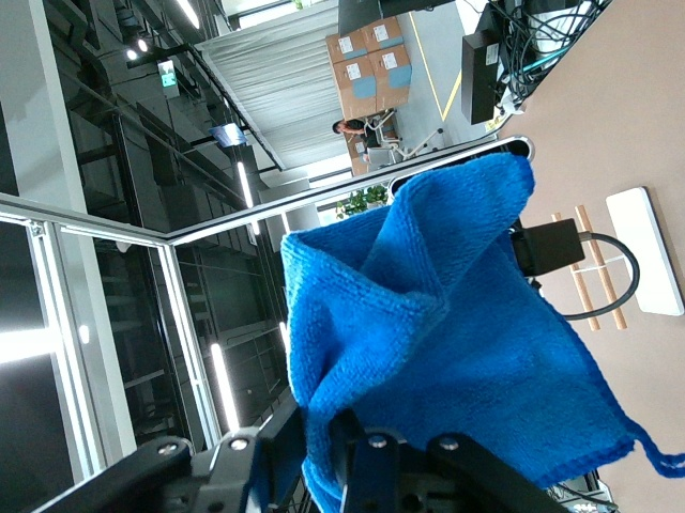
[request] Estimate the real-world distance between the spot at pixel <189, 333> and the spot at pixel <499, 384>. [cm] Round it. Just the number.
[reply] 138
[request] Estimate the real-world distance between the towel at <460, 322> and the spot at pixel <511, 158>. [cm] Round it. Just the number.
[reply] 6
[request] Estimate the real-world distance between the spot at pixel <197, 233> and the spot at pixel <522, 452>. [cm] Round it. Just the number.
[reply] 140
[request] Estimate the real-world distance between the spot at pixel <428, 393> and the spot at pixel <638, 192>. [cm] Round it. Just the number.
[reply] 84
